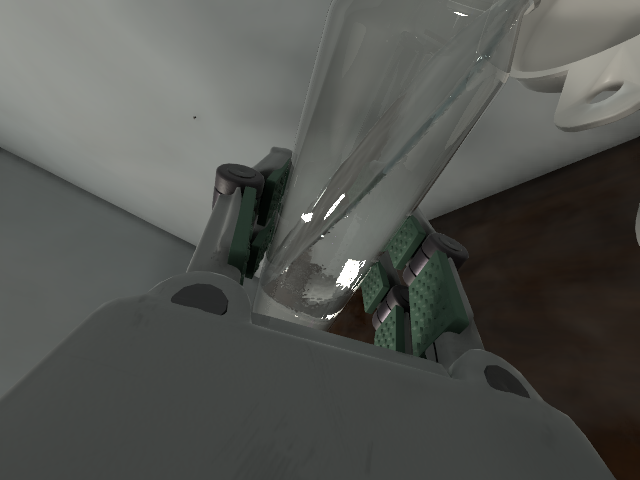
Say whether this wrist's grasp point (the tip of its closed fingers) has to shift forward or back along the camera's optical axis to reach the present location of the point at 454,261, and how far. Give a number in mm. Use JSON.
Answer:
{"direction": "back", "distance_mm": 42}

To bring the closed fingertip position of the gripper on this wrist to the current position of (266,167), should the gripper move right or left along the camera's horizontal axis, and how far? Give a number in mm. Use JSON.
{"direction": "left", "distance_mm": 26}

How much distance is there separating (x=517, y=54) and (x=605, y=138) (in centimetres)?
25.5

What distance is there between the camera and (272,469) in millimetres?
24

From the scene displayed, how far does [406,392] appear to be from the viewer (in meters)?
0.035

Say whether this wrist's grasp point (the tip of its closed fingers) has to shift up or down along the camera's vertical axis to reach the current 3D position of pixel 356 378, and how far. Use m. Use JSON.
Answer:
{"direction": "down", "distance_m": 0.027}

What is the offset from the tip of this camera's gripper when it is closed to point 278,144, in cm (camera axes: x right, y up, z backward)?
(-7.2, 14.5, -26.4)

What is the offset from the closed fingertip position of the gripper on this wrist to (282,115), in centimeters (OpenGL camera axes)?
(-5.8, 16.7, -21.4)

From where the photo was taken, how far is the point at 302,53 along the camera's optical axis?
0.266 metres

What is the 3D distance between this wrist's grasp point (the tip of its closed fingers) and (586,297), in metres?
0.225

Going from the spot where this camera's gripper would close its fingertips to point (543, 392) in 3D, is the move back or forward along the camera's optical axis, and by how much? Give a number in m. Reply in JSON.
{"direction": "forward", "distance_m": 0.060}

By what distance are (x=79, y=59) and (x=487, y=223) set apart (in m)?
0.655

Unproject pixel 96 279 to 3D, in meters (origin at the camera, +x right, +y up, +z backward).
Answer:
(-0.835, -0.148, -0.915)

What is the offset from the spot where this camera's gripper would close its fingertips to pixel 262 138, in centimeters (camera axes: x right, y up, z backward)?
(-9.8, 15.6, -26.5)

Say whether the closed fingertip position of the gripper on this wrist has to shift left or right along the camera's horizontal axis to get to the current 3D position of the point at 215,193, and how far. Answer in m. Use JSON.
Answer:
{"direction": "left", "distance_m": 0.040}

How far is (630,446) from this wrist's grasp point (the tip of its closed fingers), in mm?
223

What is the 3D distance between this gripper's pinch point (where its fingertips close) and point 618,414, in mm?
220

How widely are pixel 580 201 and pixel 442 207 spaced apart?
160 mm

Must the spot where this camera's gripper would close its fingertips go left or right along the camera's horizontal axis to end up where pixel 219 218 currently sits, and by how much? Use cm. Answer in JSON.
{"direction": "left", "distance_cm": 3.2}

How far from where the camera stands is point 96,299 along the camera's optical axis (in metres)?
0.900
